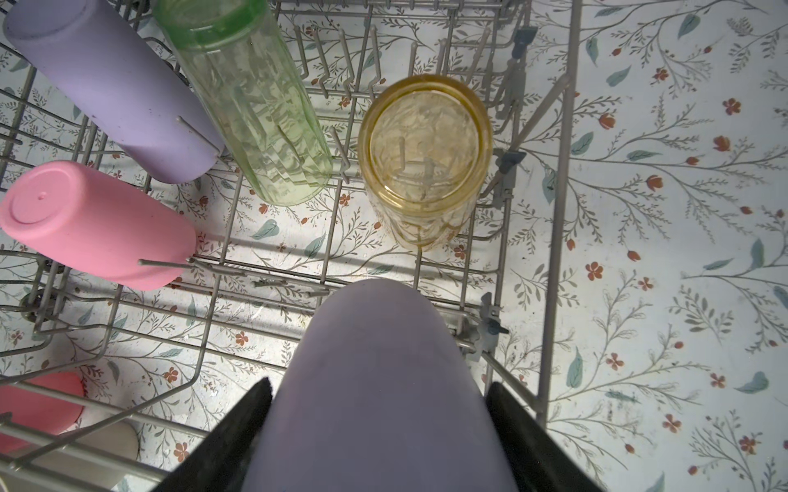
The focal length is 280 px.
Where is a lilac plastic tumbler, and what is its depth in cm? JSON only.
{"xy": [75, 38], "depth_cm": 17.1}
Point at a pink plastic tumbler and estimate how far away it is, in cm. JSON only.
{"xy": [80, 216], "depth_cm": 18.6}
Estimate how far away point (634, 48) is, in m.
0.30
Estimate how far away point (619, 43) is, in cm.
30.1
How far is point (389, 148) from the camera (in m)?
0.13
